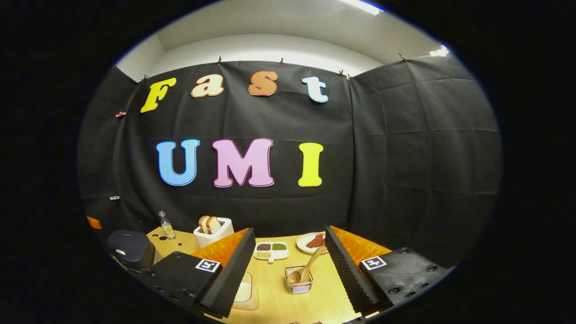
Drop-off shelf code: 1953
Q: Checking: how far is the divided dish located at [271, 251] from point [243, 70] (centimetres)? Number only.
A: 133.1
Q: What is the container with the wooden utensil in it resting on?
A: The wooden table
Q: How far into the scene is point [359, 239], counting from the camera (centimetres)? Number only.
A: 9.7
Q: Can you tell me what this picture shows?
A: A fisheye view past two gripper jaws shows a wooden table with food items and containers on it, in front of black curtains decorated with large colorful letters.
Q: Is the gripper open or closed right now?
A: The gripper is open.
Q: Please report the distance between the lens and the divided dish located at [271, 251]. In centimetres, please. Number only.
A: 55.6
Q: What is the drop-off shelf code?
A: The drop-off shelf code is 1953.
